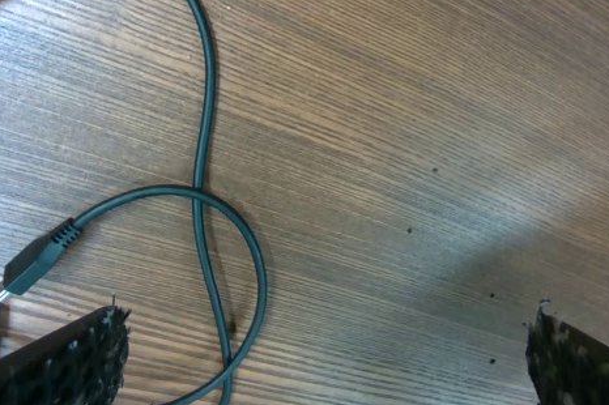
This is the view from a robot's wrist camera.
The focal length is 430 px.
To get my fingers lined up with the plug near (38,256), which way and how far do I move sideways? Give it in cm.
14.5 centimeters to the left
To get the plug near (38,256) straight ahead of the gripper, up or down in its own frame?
down
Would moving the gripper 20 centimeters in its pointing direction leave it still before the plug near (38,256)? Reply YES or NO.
NO
